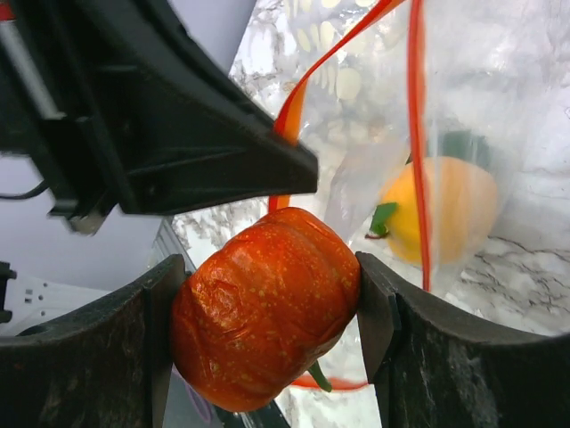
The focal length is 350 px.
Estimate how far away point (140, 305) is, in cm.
9.2
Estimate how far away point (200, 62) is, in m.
0.138
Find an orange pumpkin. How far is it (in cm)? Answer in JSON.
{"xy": [265, 307], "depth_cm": 10.3}
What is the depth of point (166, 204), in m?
0.155
